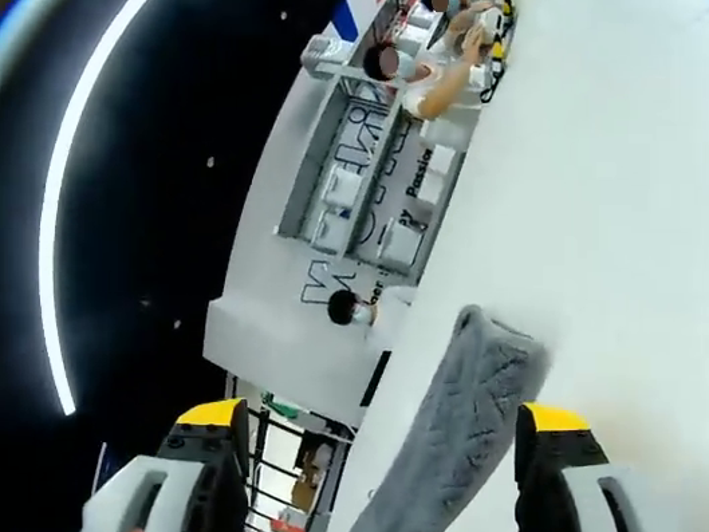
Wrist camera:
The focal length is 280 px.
distant one of the point at (276, 479), the point at (362, 366):
The point at (276, 479)
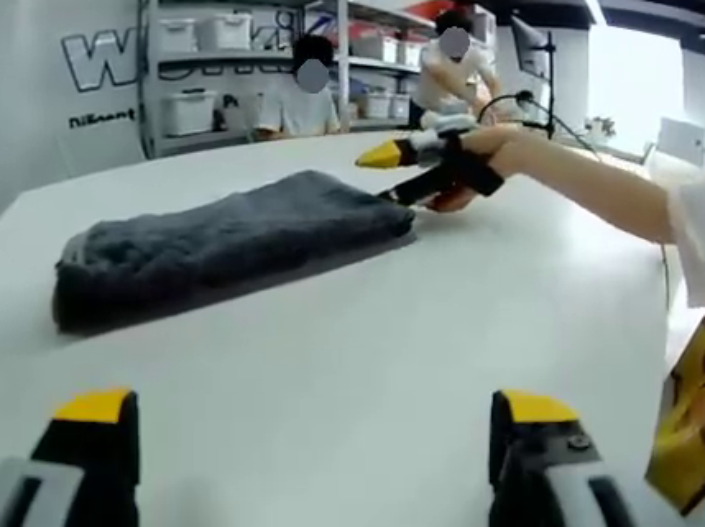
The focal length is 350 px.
distant one of the point at (585, 442), the point at (579, 112):
The point at (579, 112)
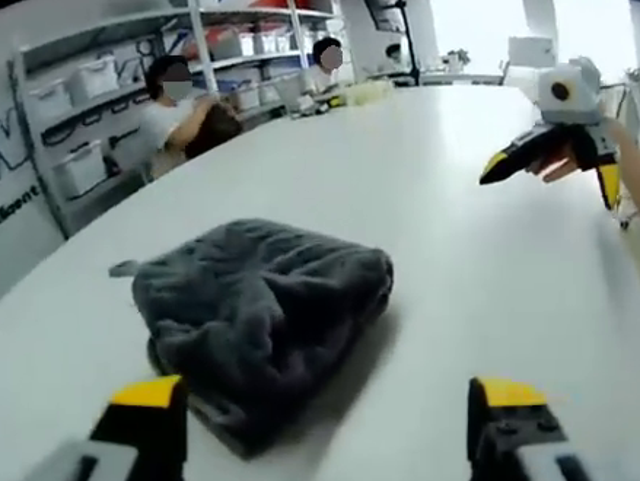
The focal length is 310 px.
distant one of the point at (137, 194), the point at (403, 96):
The point at (403, 96)
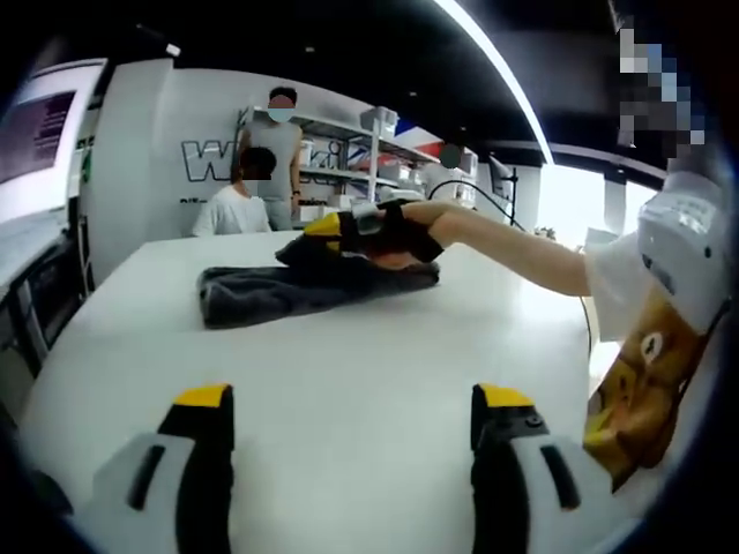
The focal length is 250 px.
distant one of the point at (497, 240), the point at (438, 275):
The point at (438, 275)
